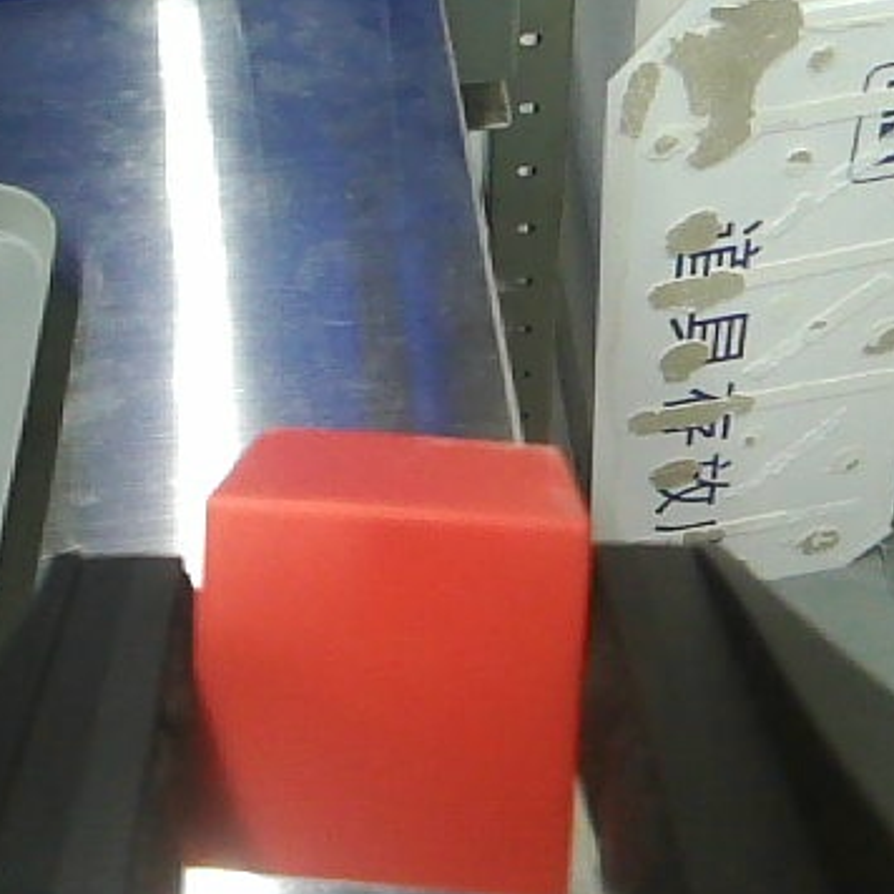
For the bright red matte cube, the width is 31 mm.
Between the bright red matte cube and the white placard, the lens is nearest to the bright red matte cube.
